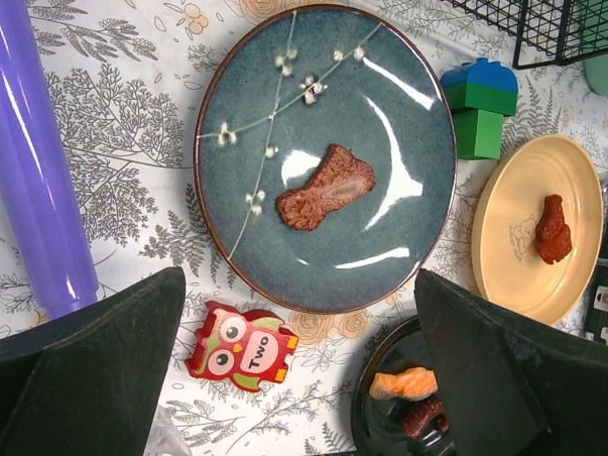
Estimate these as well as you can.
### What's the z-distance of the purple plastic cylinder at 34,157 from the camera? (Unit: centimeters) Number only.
19.2

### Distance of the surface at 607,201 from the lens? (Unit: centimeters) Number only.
48.5

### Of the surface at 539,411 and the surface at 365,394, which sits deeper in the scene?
surface at 365,394

